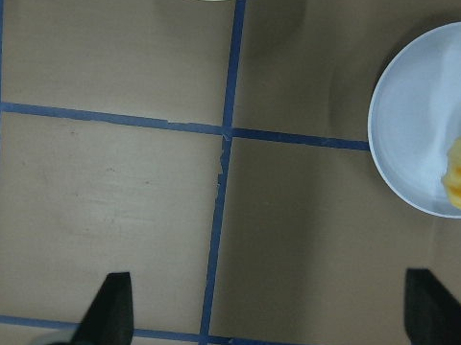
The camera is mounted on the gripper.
the round white plate at (422, 107) sideways correction (mm; positive means right): 185
up-down alignment to the round white plate at (422, 107), tool frame (mm; use signs: + is up): 35
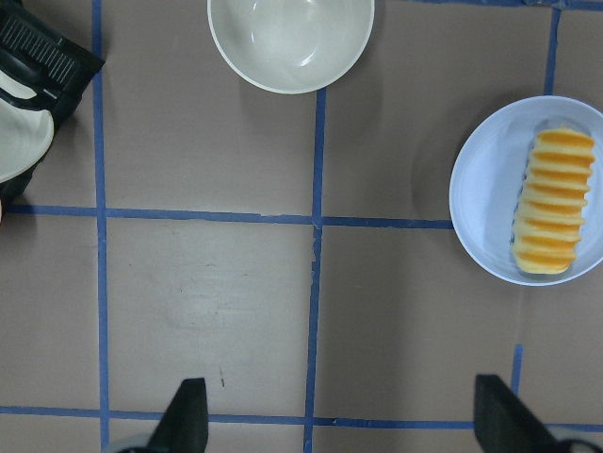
the toy bread loaf sideways correction (mm; positive means right): 235
up-down alignment to the round white plate at (486, 181), tool frame (mm; use signs: + is up): 72
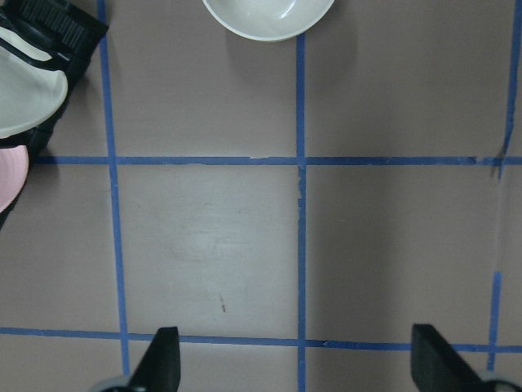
the pink plate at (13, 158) sideways correction (mm; use signs: + is right): -313
up-down alignment to the pink plate, tool frame (mm; use signs: + is up): 70
